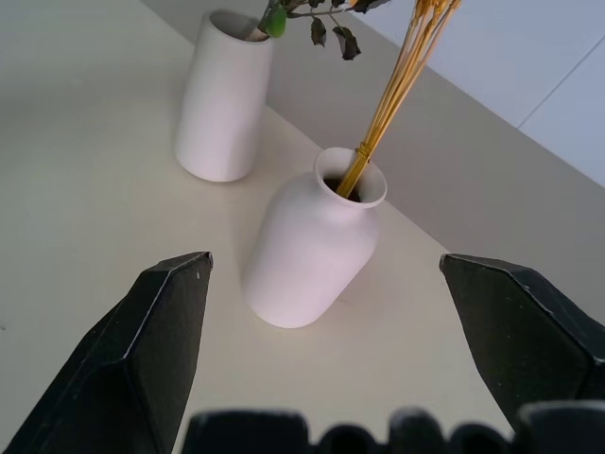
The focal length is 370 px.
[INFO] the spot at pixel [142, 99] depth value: 41.8 cm
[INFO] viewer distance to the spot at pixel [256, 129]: 35.2 cm
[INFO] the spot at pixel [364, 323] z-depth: 33.8 cm
